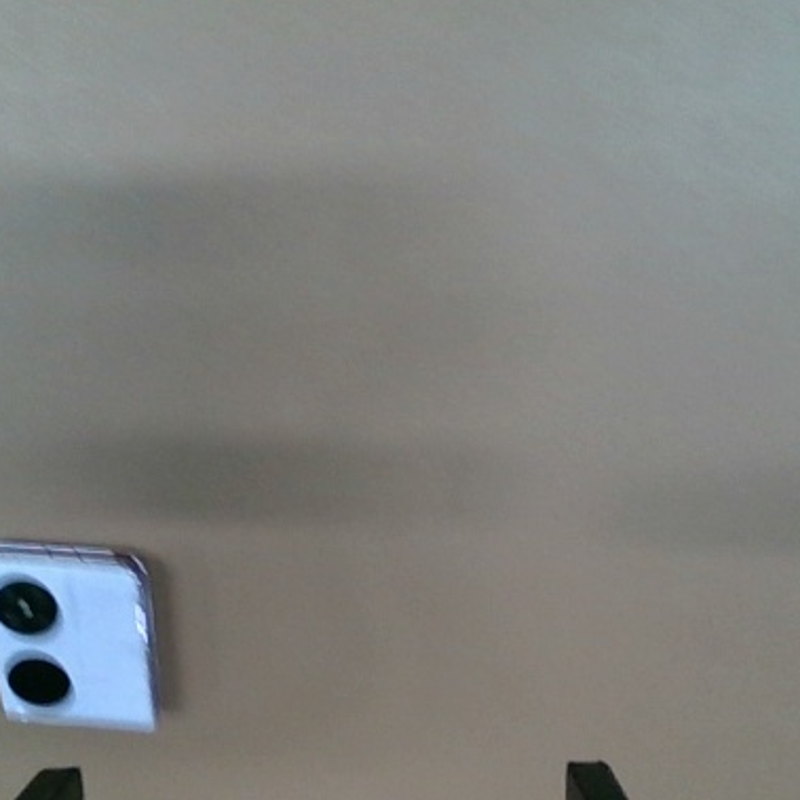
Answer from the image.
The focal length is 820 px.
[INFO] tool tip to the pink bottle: pink bottle not found
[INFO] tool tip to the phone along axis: 18.9 cm
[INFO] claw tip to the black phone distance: not in this picture
